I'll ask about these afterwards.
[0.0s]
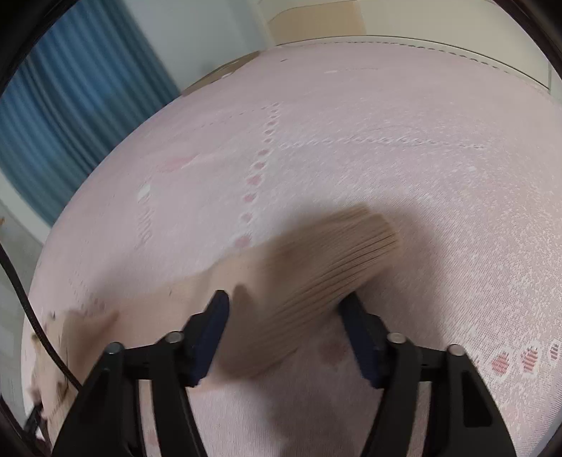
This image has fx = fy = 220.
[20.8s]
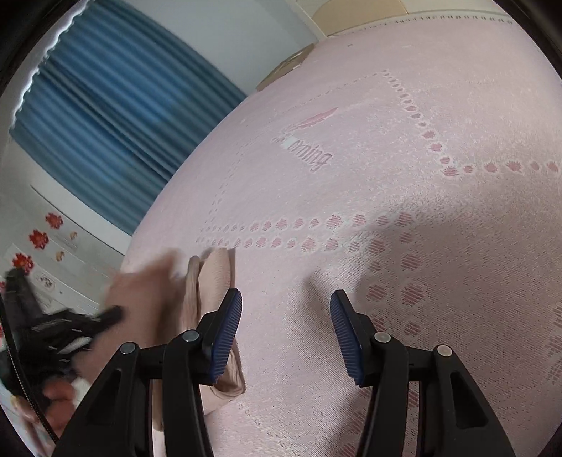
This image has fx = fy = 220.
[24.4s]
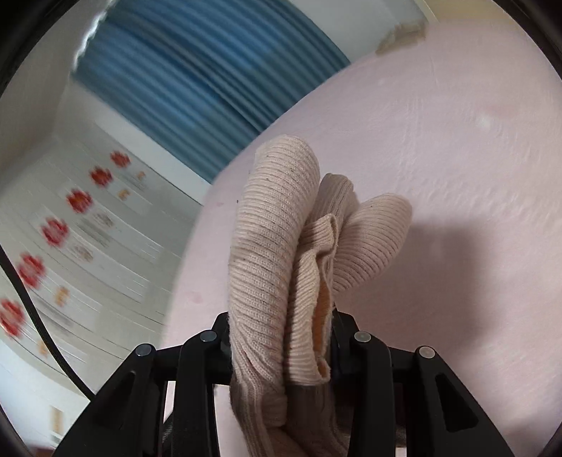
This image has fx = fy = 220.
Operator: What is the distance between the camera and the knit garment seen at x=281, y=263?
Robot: 8 cm.
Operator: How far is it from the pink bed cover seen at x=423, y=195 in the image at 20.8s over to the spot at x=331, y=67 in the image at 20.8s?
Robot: 65 cm.
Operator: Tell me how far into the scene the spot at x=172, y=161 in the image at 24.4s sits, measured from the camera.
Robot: 221 cm.
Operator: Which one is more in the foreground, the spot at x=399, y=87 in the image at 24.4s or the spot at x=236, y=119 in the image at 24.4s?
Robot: The spot at x=399, y=87 in the image at 24.4s.
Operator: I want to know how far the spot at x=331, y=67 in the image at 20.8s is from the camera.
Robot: 57 cm.
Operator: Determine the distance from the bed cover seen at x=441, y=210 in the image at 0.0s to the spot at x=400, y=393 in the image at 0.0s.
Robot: 11 cm.
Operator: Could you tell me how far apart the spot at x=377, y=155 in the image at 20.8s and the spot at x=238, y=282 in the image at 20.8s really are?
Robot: 23 cm.
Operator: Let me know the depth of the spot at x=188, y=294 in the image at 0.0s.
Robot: 14 cm.
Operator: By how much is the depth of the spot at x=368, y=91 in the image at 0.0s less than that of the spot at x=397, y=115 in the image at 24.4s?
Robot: 23 cm.
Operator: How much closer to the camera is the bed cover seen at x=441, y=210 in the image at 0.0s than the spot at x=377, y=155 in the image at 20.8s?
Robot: 12 cm.
